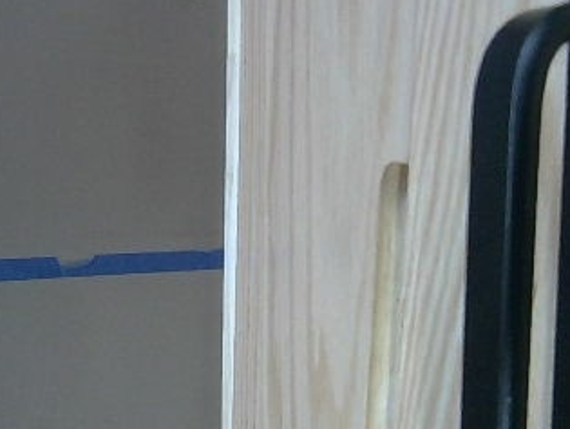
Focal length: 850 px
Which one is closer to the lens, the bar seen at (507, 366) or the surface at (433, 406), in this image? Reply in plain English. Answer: For the bar seen at (507, 366) versus the surface at (433, 406), closer to the camera is the bar seen at (507, 366).
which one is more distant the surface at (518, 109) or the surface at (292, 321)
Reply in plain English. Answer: Of the pair the surface at (518, 109) and the surface at (292, 321), the one farther out is the surface at (292, 321).
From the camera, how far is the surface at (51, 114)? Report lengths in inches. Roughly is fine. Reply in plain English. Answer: The estimated depth of the surface at (51, 114) from the camera is 14 inches.
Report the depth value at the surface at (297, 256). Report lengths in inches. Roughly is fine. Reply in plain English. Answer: The camera is separated from the surface at (297, 256) by 13 inches.
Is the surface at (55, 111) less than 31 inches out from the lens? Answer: yes
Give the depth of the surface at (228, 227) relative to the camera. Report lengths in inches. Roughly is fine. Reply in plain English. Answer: The surface at (228, 227) has a depth from the camera of 16 inches.
